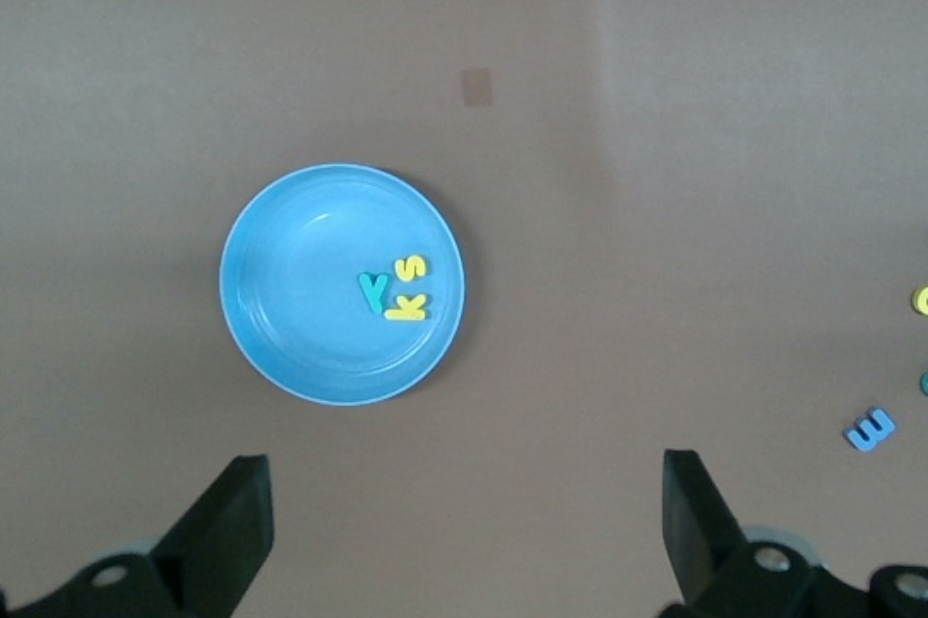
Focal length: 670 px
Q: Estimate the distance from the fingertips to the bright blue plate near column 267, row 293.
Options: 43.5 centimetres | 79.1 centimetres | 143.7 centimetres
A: 43.5 centimetres
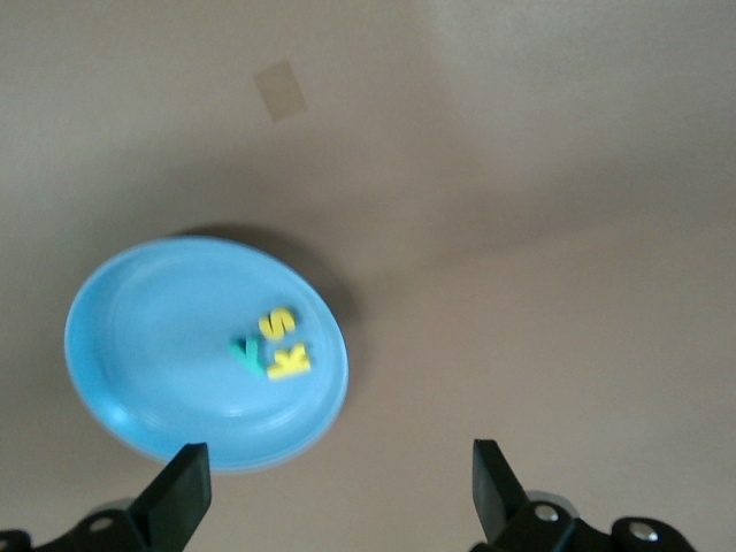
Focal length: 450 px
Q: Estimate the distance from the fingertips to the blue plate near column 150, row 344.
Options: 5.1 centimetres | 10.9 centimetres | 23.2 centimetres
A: 23.2 centimetres
